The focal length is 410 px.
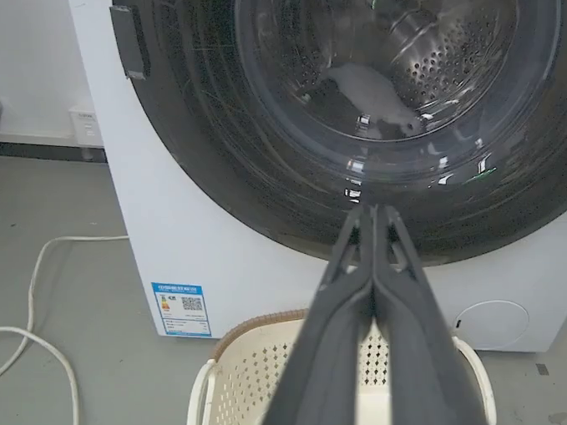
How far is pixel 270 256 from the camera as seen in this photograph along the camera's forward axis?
548mm

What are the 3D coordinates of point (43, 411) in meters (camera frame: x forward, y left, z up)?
(0.631, 0.321, -0.269)

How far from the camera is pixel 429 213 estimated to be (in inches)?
16.96

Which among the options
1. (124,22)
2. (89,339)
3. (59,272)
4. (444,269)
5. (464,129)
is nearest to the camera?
(124,22)

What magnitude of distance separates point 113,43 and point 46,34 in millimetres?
766

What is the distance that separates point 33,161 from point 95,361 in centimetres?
75.4

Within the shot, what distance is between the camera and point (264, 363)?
559 millimetres

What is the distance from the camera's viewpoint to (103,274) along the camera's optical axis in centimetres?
85.0

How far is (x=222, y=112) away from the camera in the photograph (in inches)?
16.69

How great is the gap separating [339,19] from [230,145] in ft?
0.574

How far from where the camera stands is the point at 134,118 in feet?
1.517

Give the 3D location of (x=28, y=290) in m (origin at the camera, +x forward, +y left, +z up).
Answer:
(0.827, 0.443, -0.138)

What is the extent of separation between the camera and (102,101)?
1.496ft

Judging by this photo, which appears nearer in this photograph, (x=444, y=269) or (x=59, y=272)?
(x=444, y=269)

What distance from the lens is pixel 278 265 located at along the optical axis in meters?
0.553

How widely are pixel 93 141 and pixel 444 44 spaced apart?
0.985m

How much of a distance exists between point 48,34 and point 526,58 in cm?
105.4

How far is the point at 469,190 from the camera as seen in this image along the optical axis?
409mm

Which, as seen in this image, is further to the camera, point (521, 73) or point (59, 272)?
point (59, 272)

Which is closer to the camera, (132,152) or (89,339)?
(132,152)

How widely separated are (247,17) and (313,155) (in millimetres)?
158

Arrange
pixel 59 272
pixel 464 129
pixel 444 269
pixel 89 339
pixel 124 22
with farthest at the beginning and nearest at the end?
pixel 59 272 > pixel 89 339 > pixel 444 269 > pixel 464 129 > pixel 124 22

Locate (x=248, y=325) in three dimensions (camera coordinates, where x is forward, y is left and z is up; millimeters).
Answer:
(521, 40, -137)
